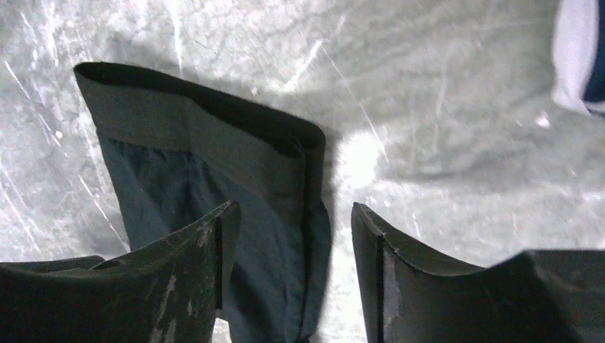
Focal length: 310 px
Give the lateral move that would center the gripper on the black cloth at (202, 149). (in centimeters) Digits only. Positive means right.
Answer: -5.8
how far ahead of the gripper tips is the black cloth at (202, 149) along its axis
(in centimeters) Digits only.
Answer: 4.8
